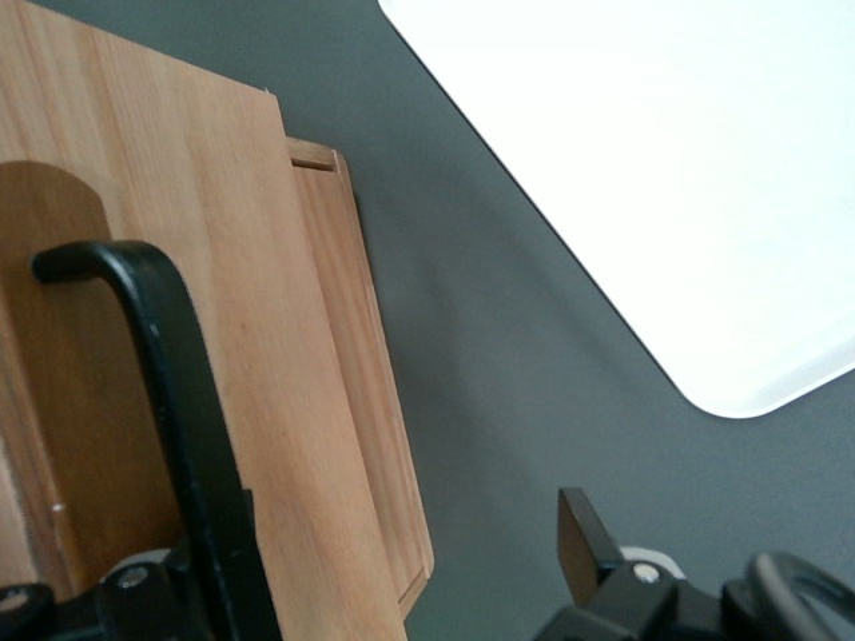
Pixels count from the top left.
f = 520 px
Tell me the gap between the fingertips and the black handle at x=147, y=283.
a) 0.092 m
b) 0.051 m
a) 0.092 m

